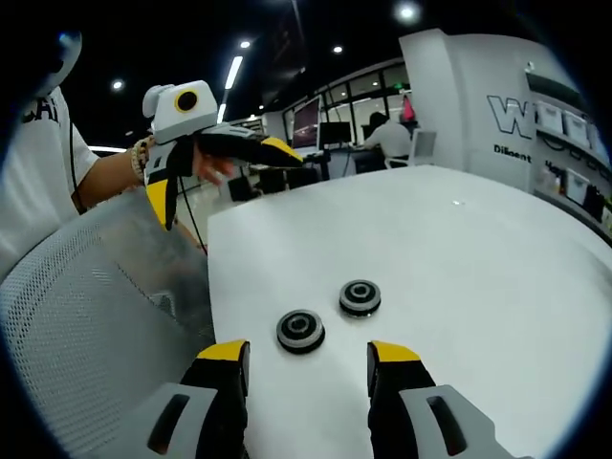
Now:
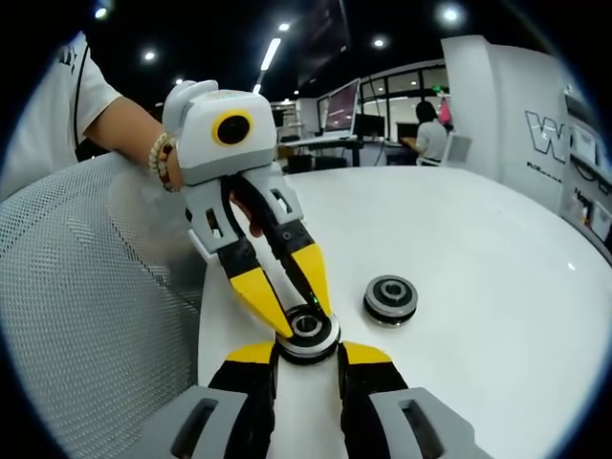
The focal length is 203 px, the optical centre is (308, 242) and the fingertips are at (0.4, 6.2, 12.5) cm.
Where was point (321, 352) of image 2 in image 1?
[312, 342]
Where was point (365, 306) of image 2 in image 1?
[340, 305]
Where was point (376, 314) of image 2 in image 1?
[349, 310]
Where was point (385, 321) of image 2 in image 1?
[358, 315]
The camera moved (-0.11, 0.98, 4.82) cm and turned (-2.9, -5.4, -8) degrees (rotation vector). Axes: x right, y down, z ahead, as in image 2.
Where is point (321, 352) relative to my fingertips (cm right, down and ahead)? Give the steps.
In image 1: (312, 342)
Lens distortion: large, but it has little effect on this depth
Corrected for the turn = (312, 342) rotated by (2.9, 5.4, 8) degrees = (318, 331)
Parallax in y = 331 - 352 = -21 px
Pixels from centre = 331 - 242 = 89 px
Depth = (focal length × move down - pixels from centre × move ahead) / parallax = (203 × 0.98 - 89 × 4.82) / (-21) = (198.94 - 428.98) / (-21) = -230.04 / (-21) = 11.0 cm
Right of the camera ≈ 0.8 cm
Down from the camera ≈ 6.7 cm
Offset = (right, down, depth) - fingertips = (0.8, 6.7, 11.0) - (0.4, 6.2, 12.5) = (0.4, 0.5, -1.5) cm
Is that point where the fingertips would close? yes
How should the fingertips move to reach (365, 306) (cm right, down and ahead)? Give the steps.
In image 1: (340, 305)
Lens distortion: too large to triangulate
Depth by eye ≈ 14.4 cm
Right of the camera ≈ 4.3 cm
Down from the camera ≈ 4.9 cm
Offset = (right, down, depth) - fingertips = (4.3, 4.9, 14.4) - (0.4, 6.2, 12.5) = (3.9, -1.3, 1.9) cm
Is that point where the fingertips would close? no
